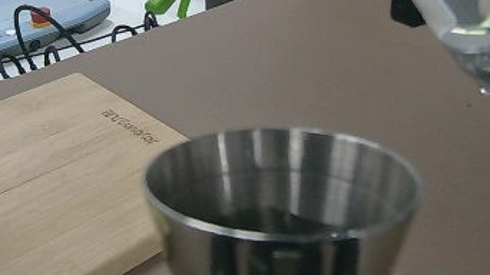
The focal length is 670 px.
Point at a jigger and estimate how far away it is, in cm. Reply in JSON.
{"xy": [281, 222], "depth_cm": 15.5}
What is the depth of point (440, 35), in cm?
15.2
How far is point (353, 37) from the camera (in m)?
0.726
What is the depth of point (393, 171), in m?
0.152
